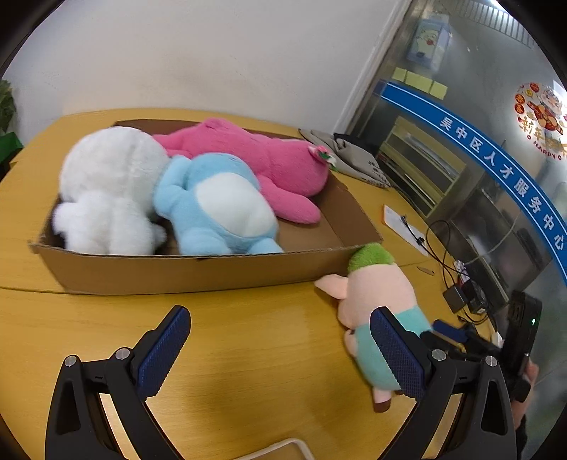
Q: Estimate the real-world distance between the blue plush near [216, 209] and the white plush near [110, 188]. Tell me briefly.
A: My estimate is 12.4 cm.
Q: Depth difference? pixel [287, 399] vs. pixel [136, 398]. Tell me briefly.
A: Approximately 15.2 cm.
Q: Which is the more distant of the blue plush near [216, 209] and the grey cloth near [354, 159]? Tell me briefly.
A: My answer is the grey cloth.
